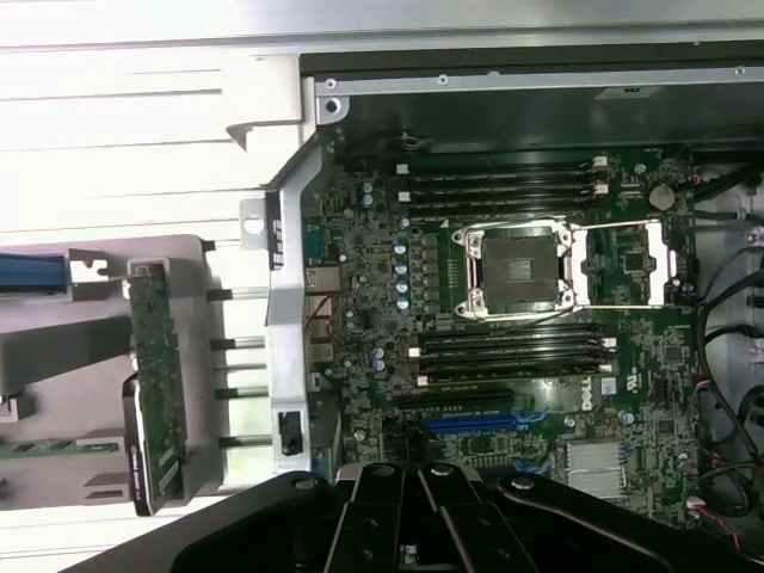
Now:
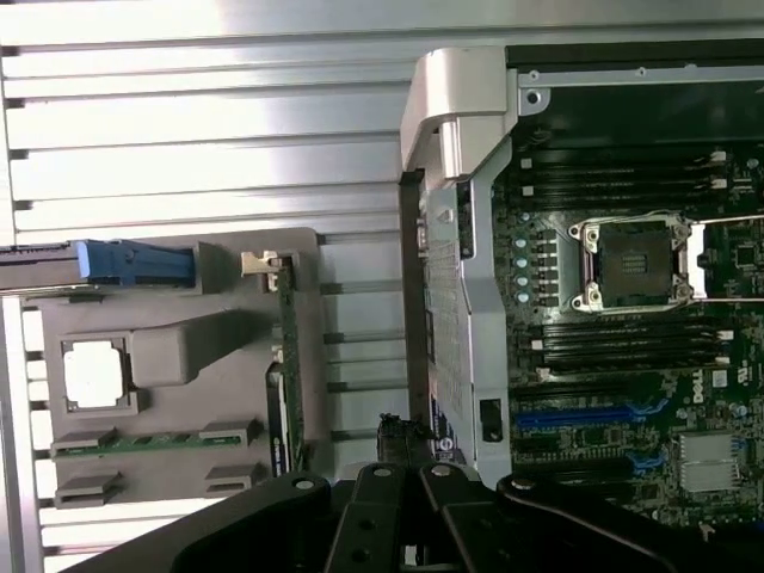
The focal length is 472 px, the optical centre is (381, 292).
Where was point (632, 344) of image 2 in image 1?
[517, 351]
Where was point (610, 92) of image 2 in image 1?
[421, 99]
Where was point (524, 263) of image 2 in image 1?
[404, 269]
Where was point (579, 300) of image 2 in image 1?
[463, 306]
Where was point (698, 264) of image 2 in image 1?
[583, 270]
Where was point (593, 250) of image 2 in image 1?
[477, 255]
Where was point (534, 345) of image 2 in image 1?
[411, 353]
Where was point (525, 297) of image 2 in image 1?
[405, 304]
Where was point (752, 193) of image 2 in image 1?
[641, 199]
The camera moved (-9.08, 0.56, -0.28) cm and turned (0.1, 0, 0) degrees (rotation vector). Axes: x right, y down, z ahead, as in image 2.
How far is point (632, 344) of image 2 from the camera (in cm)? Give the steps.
Same point in image 1: (517, 351)
Lens distortion: small
Without the rotation = (517, 351) rotated by (-0.1, 0, 0) degrees = (517, 352)
Disparity in x = 517 - 632 = -115 px
Pixels from centre = 517 - 381 = 136 px
Depth = (focal length × move right - pixels from centre × move ahead) / disparity = (472 × (-9.08) - 136 × (-0.28)) / (-115) = (-4285.76 - (-38.08)) / (-115) = -4247.68 / (-115) = 36.9 cm
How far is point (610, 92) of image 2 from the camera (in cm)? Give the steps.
Same point in image 1: (421, 99)
Lens distortion: small
Without the rotation = (421, 99) rotated by (-0.1, 0, 0) degrees = (421, 100)
Disparity in x = 421 - 610 = -189 px
Pixels from centre = 421 - 381 = 40 px
Depth = (focal length × move right - pixels from centre × move ahead) / disparity = (472 × (-9.08) - 40 × (-0.28)) / (-189) = (-4285.76 - (-11.2)) / (-189) = -4274.56 / (-189) = 22.6 cm
